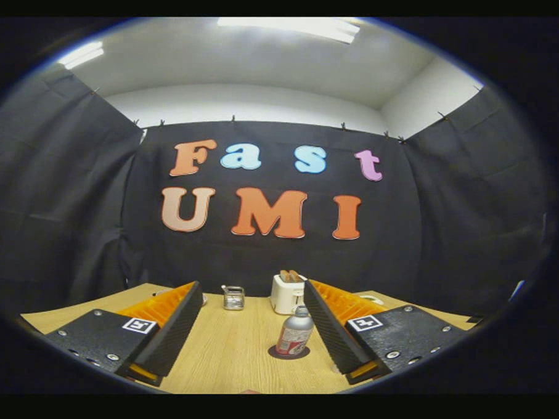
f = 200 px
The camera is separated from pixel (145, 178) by 0.962 meters.
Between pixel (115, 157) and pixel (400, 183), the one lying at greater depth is pixel (400, 183).
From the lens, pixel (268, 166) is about 1.049 meters away.
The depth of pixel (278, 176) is 1.039 meters.
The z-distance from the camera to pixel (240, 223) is 0.966 meters.
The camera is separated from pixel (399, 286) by 0.968 meters.
